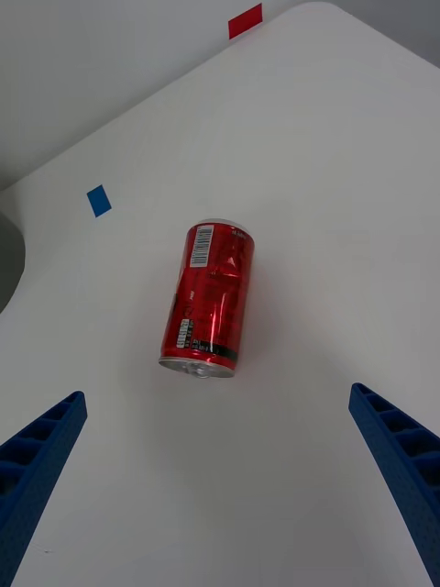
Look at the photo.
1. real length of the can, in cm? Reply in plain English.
Maybe 11.2 cm.
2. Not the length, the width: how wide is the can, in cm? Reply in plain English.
It's about 4.8 cm across.
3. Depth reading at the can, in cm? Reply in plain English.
The depth is 23.4 cm.
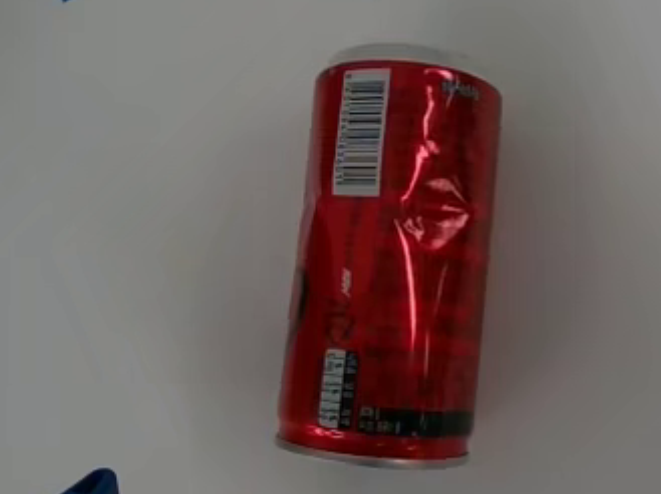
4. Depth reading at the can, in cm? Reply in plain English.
The depth is 19.2 cm.
